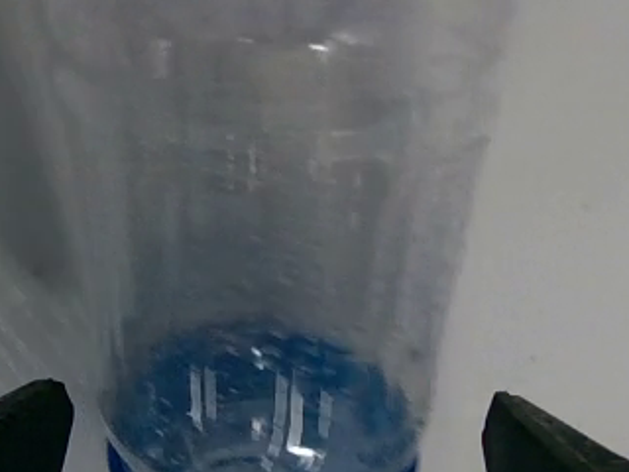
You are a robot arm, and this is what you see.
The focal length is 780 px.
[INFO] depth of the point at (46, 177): 140mm
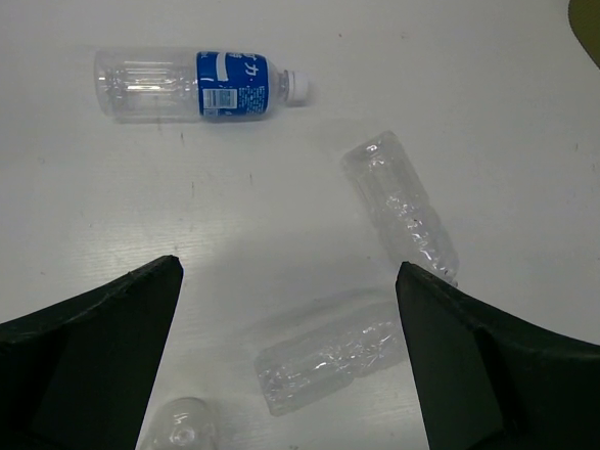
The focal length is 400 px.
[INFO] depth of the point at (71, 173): 413mm
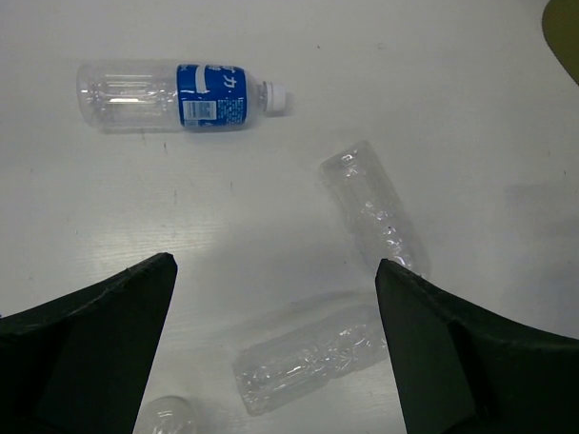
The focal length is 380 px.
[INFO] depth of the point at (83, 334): 85mm
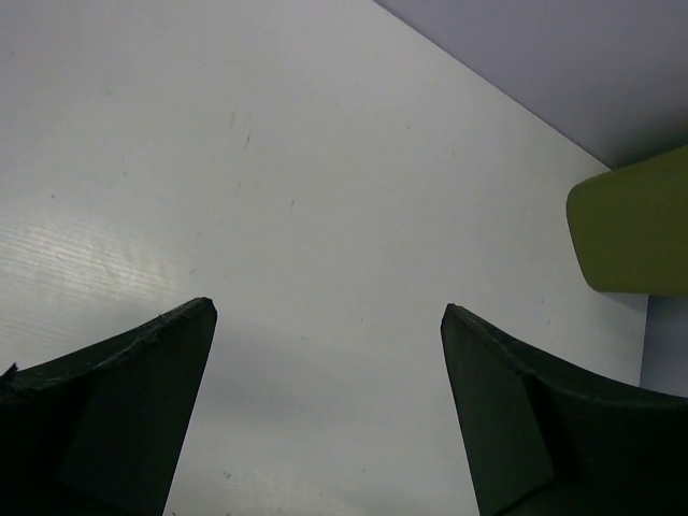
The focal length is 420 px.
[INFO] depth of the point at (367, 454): 503mm
